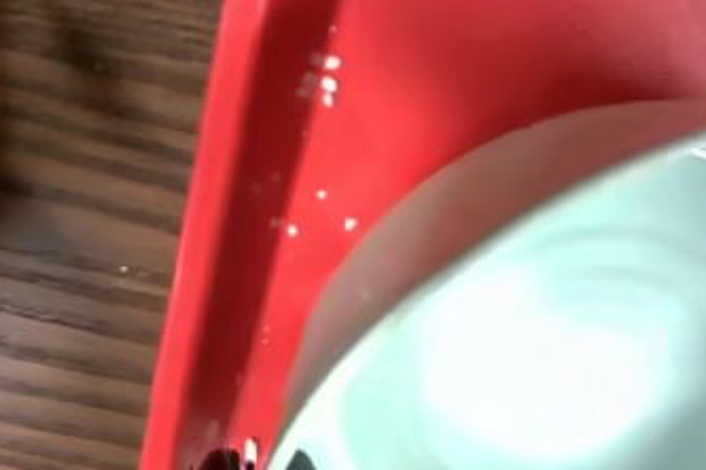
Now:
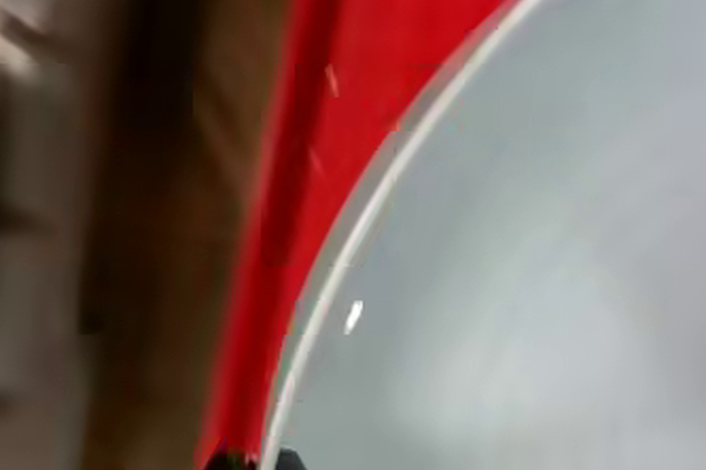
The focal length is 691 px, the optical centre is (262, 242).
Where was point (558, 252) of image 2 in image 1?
out of view
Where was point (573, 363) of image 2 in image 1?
out of view
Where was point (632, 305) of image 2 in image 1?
out of view
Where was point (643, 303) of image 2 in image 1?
out of view
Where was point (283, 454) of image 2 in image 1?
on the gripper
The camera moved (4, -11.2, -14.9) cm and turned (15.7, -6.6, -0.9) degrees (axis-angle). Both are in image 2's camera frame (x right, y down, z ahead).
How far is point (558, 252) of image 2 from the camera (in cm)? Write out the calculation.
Same point in image 1: out of view, so can't triangulate
Depth: about 12.0 cm
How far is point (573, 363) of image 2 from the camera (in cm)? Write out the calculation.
Same point in image 1: out of view, so can't triangulate
Depth: about 12.5 cm
